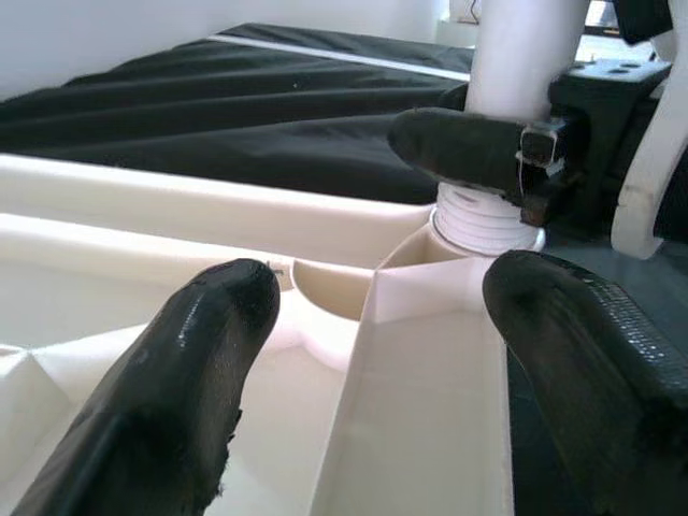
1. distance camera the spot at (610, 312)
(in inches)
2.6 in
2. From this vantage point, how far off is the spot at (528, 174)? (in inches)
5.5 in
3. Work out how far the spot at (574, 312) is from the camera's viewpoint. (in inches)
2.7 in
